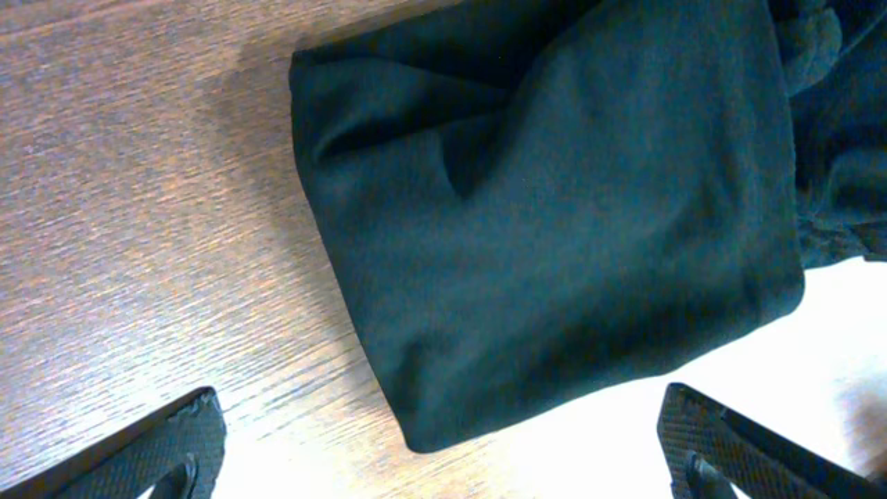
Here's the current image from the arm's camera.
Q: Compute the up-down displacement of the black garment @ (543, 143) from the gripper's pointing axis in the end effector's frame. (in centimetres) Use a full sentence.
A: In the gripper frame, the vertical correction needed to align with the black garment @ (543, 143) is 3.6 centimetres up.
Q: What side-to-side motion aligns the claw with the black garment @ (543, 143), in centimetres? Use a full sentence.
A: The arm's lateral step to align the jaws with the black garment @ (543, 143) is 3.5 centimetres right.
Q: How far ahead of your fingertips is the black garment @ (543, 143), counting only the way the gripper faces, in centimetres? Use a full sentence.
A: The approach-axis offset between the TCP and the black garment @ (543, 143) is 8.8 centimetres.
